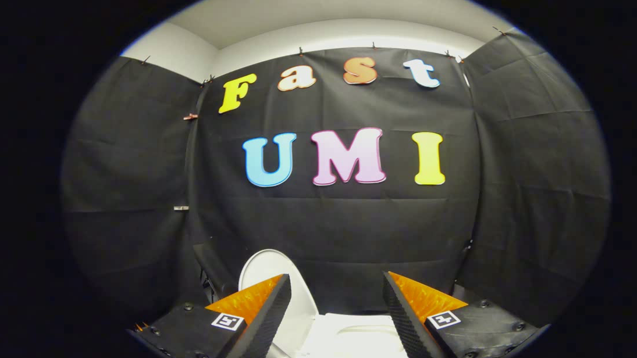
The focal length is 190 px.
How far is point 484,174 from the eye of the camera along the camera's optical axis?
28.96 inches

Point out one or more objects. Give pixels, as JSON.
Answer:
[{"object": "white toilet", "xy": [363, 352]}]

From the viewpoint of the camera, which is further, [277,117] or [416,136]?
[277,117]

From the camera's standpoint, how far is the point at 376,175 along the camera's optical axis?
93.1cm

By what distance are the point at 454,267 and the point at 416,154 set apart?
0.855 metres

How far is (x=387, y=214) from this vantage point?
91.4 cm

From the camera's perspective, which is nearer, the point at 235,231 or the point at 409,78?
the point at 409,78

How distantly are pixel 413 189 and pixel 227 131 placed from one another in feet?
4.053

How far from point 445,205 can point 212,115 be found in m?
1.694

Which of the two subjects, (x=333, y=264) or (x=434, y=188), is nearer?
(x=434, y=188)

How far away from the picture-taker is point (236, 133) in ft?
3.687

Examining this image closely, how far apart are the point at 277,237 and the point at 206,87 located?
5.178ft

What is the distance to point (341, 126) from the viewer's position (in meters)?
0.984

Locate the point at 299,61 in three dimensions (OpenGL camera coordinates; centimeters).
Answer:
(-16.7, 96.7, -107.1)

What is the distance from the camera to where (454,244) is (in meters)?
0.813

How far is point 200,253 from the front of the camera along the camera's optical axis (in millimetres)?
1118

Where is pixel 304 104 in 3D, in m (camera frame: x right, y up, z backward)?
(-0.093, 0.513, -1.038)

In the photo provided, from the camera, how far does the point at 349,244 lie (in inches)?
37.80
